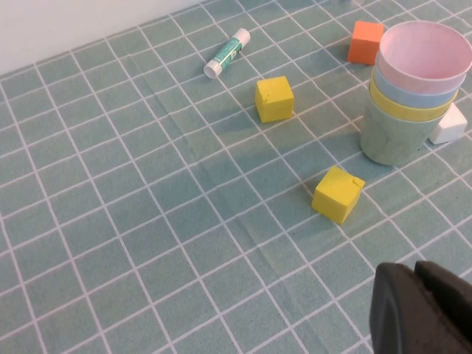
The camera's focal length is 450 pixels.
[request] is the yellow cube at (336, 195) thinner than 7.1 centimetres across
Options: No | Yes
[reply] Yes
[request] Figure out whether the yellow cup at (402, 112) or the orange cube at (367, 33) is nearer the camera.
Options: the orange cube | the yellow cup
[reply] the yellow cup
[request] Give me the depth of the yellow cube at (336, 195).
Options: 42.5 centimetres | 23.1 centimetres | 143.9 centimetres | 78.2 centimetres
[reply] 42.5 centimetres
